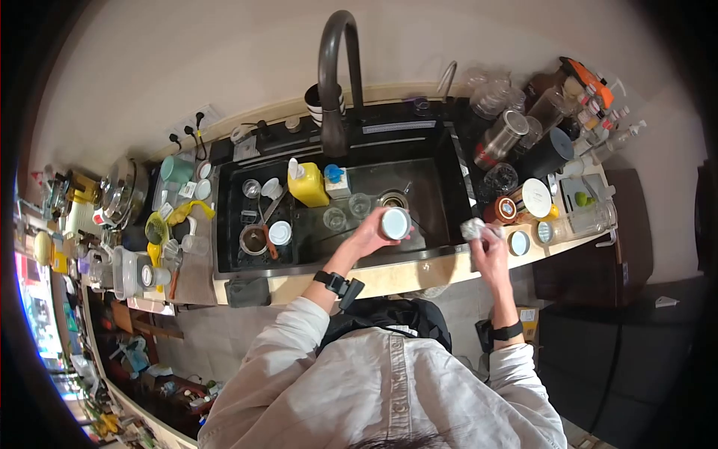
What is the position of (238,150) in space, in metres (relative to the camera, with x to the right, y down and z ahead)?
(-0.376, -0.204, 0.597)

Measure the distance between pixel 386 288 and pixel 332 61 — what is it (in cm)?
47.4

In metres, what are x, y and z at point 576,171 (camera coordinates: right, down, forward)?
(0.718, -0.161, 0.513)

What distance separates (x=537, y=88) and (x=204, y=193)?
1058 millimetres

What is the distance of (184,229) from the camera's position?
531mm

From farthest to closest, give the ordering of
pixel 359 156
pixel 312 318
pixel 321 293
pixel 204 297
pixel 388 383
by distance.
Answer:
1. pixel 359 156
2. pixel 204 297
3. pixel 321 293
4. pixel 312 318
5. pixel 388 383

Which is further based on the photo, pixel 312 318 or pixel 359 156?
pixel 359 156

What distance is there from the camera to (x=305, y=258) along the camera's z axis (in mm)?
778

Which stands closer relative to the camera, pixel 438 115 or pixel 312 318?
pixel 312 318

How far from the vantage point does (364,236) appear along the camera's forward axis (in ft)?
1.473

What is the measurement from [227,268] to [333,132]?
1.661ft

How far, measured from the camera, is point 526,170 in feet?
1.488

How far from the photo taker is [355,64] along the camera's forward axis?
1.313 feet

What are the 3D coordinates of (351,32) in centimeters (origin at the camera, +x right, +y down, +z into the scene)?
(-2.2, -33.9, 31.7)

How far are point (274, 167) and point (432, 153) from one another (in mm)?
506

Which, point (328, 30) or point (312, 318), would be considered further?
point (312, 318)

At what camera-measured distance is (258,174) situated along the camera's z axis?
67.3 centimetres

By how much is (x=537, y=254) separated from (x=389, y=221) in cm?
46.2

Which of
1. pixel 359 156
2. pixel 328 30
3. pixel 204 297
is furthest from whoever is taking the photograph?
pixel 359 156

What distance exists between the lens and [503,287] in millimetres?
361

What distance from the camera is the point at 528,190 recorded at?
1.571 ft

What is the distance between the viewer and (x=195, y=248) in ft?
1.730

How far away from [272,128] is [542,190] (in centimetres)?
75.0
